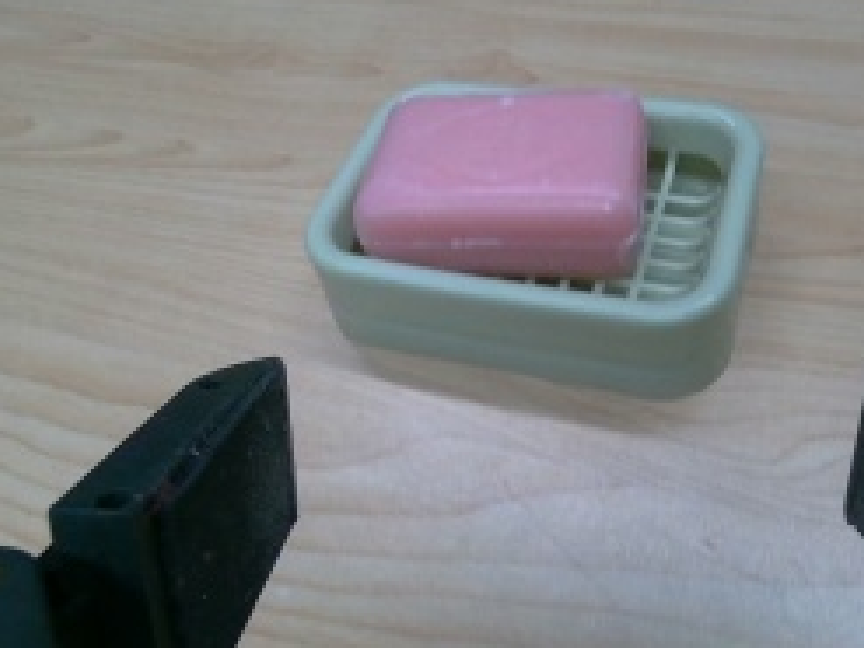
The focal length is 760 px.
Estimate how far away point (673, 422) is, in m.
0.203
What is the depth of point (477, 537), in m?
0.193
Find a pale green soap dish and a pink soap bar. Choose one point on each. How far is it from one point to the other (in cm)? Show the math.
Pale green soap dish: at (631, 334), depth ≈ 19.0 cm
Pink soap bar: at (501, 187), depth ≈ 20.0 cm
Offset in the image plane ≈ 5.1 cm
Depth offset = 20.0 - 19.0 = 1.0 cm
Total distance = √(offset in the image plane² + depth offset²) = √(5.1² + 1.0²) = 5.2 cm
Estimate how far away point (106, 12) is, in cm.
37.6
